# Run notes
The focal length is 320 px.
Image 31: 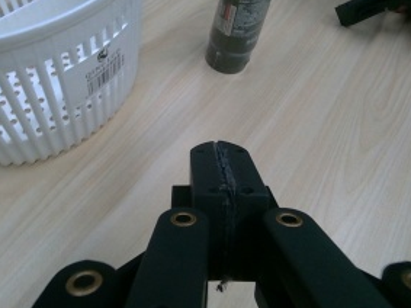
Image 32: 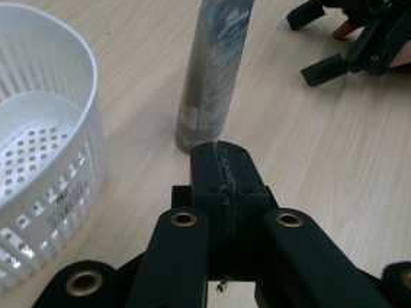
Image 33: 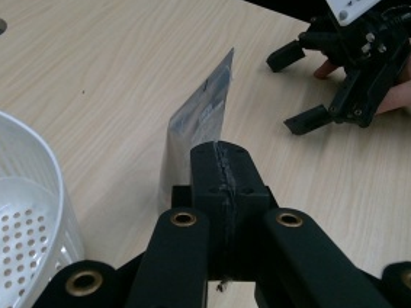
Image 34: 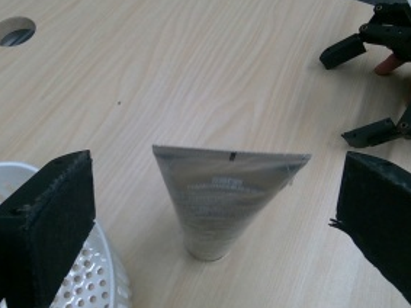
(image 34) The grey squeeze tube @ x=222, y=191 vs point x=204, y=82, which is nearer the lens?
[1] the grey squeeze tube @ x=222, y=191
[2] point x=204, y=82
[1] the grey squeeze tube @ x=222, y=191
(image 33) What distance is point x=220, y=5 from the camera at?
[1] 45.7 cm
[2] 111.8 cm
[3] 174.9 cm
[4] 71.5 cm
[1] 45.7 cm
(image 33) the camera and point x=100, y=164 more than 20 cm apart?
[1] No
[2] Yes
[2] Yes
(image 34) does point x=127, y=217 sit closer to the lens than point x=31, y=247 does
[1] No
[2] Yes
[1] No
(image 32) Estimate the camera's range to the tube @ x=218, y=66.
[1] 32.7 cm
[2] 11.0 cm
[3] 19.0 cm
[3] 19.0 cm
